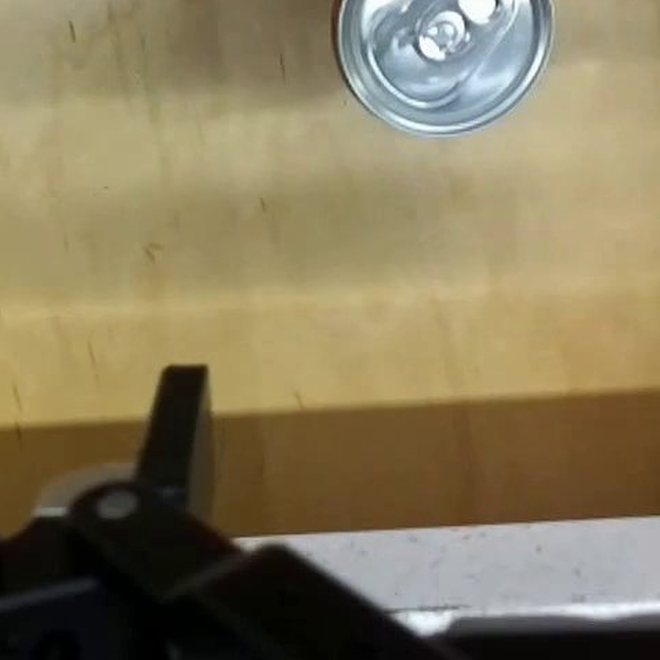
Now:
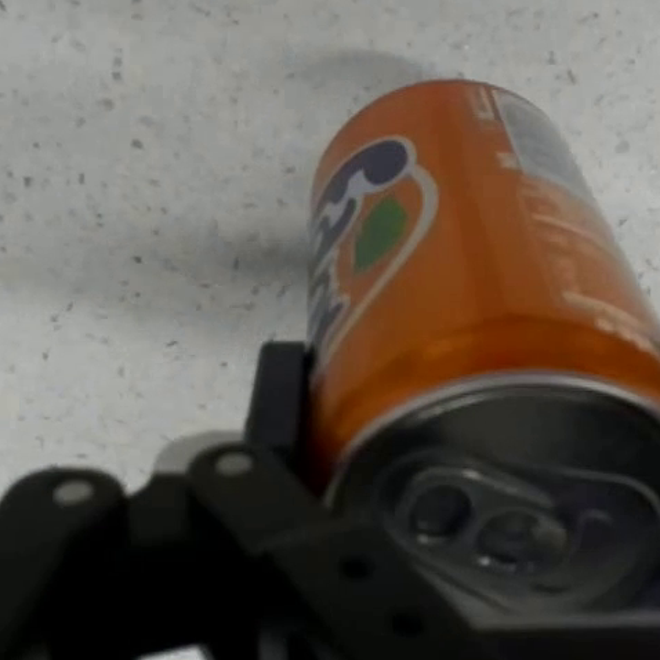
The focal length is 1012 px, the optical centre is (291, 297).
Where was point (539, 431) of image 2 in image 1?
moved
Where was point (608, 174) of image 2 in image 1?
out of view
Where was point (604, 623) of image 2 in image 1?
on the gripper
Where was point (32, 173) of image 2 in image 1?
out of view
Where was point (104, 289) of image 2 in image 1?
out of view
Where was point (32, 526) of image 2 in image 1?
on the gripper
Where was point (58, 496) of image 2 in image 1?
on the gripper
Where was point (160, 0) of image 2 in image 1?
out of view
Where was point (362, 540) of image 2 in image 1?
on the gripper
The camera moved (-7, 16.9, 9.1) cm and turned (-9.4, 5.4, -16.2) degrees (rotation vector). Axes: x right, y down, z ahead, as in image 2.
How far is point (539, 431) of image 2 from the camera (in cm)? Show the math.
Match in image 1: it moved, so can't triangulate
Depth by eye ≈ 12.7 cm
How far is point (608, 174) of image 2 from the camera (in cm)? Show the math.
Match in image 1: out of view, so can't triangulate
Depth by eye ≈ 23.6 cm
